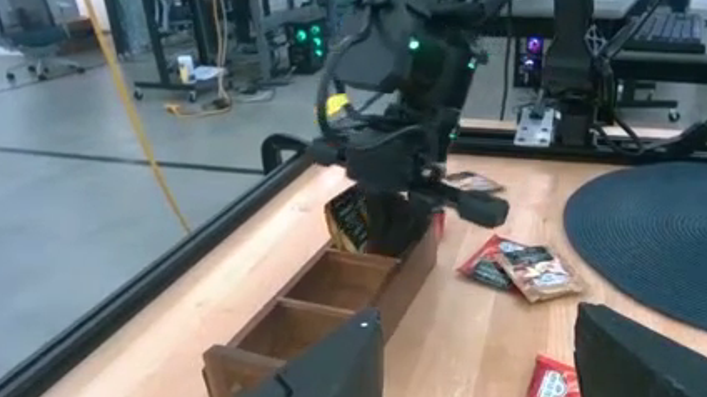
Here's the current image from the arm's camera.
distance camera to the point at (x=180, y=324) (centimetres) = 47.0
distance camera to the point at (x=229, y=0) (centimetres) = 431.6
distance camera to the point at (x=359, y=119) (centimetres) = 42.9
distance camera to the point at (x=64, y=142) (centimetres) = 366.4
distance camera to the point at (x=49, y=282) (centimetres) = 213.2
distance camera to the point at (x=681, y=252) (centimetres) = 48.8
